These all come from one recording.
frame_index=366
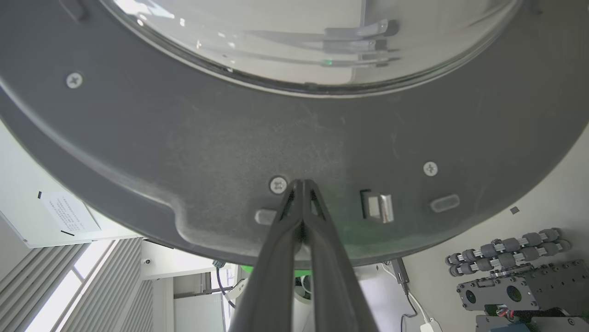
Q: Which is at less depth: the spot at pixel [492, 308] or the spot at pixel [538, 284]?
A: spot at pixel [538, 284]
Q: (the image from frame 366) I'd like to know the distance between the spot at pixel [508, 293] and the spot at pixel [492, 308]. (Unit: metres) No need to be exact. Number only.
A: 0.07
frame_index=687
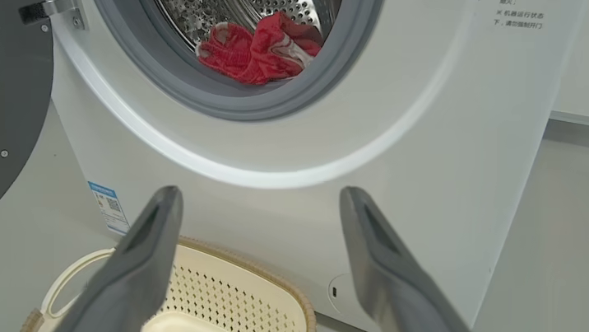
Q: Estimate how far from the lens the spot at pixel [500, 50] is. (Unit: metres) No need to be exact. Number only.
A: 0.28
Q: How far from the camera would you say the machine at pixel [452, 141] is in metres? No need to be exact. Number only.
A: 0.33
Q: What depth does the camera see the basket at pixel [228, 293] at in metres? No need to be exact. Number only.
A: 0.50
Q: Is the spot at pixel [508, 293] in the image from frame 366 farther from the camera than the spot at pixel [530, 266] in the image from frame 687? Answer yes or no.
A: No
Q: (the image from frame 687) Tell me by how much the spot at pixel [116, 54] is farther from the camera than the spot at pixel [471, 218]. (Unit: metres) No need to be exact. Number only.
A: 0.08
